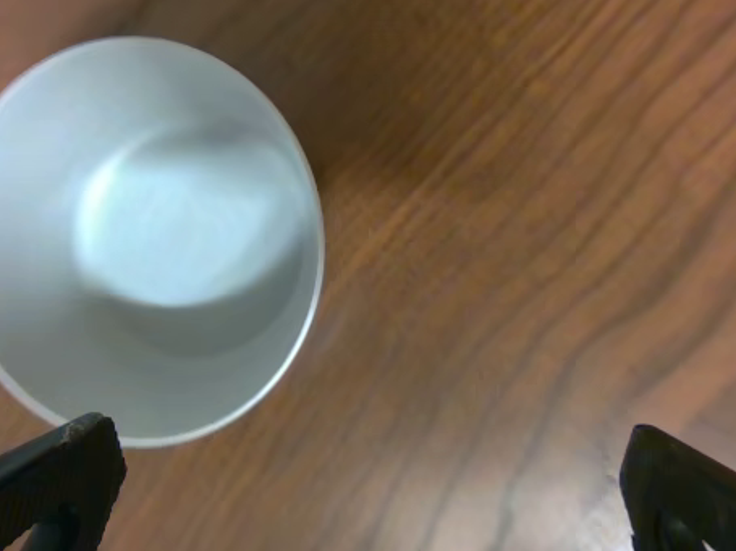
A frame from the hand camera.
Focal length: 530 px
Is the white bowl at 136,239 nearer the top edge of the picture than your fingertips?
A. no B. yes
B.

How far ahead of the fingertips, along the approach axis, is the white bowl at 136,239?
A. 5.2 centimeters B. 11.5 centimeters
B.

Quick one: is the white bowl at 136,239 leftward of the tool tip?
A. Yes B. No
A.

